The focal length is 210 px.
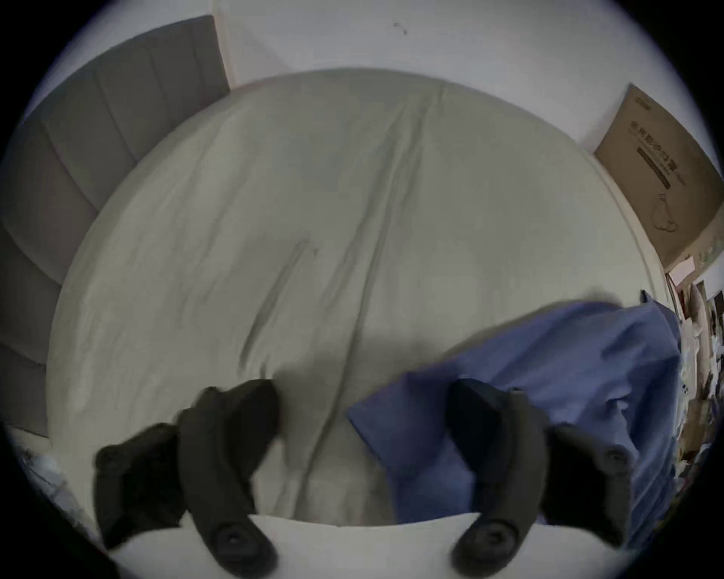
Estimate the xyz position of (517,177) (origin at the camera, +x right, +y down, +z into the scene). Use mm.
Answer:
(164, -120, 168)

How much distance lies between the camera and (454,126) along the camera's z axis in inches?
8.26

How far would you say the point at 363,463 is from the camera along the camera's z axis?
0.246 feet

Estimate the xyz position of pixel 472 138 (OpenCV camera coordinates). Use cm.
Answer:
(13.5, -18.6, 19.7)

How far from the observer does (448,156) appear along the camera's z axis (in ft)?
0.556

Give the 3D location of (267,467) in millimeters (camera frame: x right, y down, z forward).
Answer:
(-44, 82, 71)

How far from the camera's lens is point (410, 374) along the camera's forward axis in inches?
3.63

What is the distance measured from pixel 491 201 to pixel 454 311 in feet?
0.356

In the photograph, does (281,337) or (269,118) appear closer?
(281,337)

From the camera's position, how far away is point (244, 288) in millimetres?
108

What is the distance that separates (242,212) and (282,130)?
138 millimetres

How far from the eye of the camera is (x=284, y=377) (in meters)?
0.090

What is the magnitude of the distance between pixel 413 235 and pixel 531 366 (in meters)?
0.107

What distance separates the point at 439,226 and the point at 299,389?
12.3 centimetres

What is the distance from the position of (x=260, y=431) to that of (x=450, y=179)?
208 millimetres

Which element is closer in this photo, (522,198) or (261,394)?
(261,394)

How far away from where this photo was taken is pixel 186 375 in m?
0.085

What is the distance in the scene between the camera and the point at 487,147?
0.191 meters

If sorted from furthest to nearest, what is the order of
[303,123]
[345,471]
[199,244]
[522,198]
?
[303,123]
[522,198]
[199,244]
[345,471]

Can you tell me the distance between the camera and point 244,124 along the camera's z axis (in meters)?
0.212

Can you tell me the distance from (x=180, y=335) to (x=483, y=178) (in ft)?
0.851

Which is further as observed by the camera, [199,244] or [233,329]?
[199,244]

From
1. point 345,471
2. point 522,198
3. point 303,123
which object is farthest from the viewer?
point 303,123
